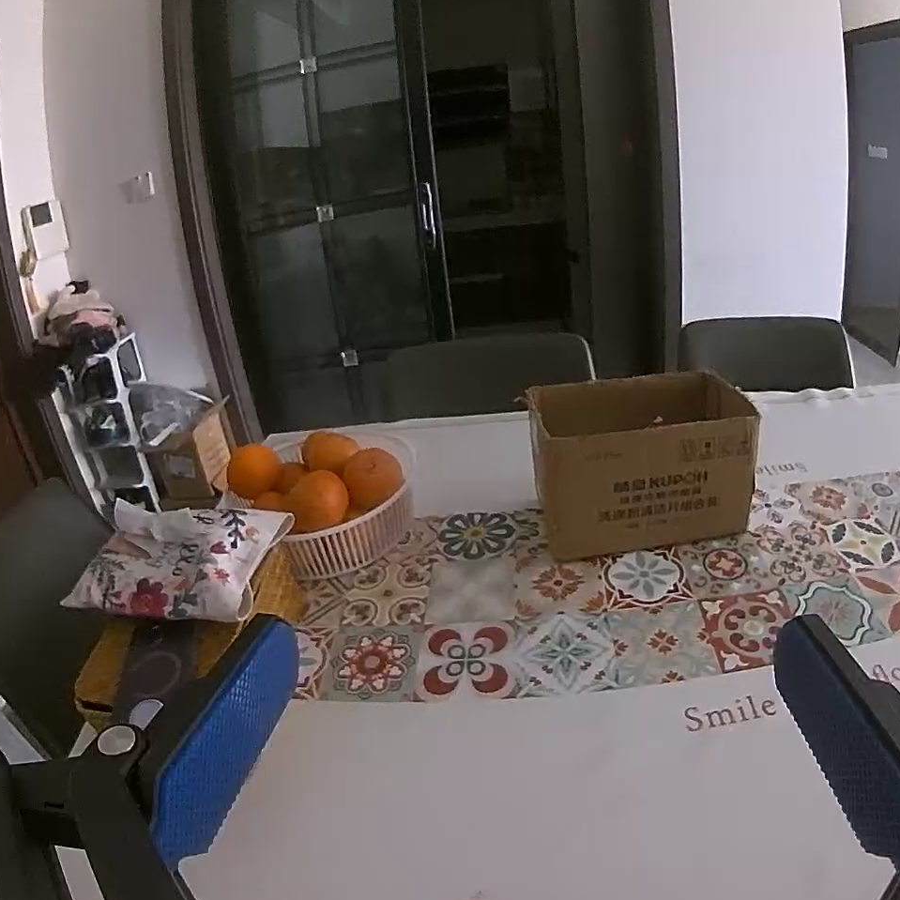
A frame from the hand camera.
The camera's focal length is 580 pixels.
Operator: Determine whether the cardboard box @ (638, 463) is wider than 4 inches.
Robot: yes
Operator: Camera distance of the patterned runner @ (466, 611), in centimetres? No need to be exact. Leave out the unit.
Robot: 57
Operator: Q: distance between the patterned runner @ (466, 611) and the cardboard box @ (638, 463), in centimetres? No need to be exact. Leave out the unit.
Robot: 23
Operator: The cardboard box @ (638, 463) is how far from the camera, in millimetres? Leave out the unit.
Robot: 573
